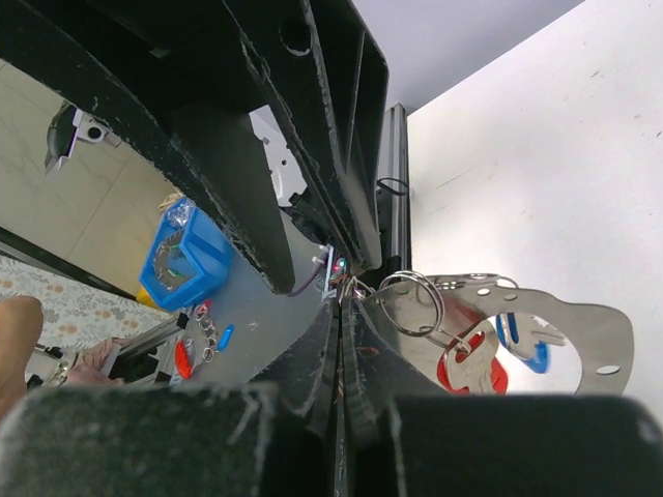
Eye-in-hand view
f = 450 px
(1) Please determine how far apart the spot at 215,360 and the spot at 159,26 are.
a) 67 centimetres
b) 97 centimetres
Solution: a
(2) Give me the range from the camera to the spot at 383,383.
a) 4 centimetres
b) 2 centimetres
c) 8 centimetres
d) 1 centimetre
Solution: c
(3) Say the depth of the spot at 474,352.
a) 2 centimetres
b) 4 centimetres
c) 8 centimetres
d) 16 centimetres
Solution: d
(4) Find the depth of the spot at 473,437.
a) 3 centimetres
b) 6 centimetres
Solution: a
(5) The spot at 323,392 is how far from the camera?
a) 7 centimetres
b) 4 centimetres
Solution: a
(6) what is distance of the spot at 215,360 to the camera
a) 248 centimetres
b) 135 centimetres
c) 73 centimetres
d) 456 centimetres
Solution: c
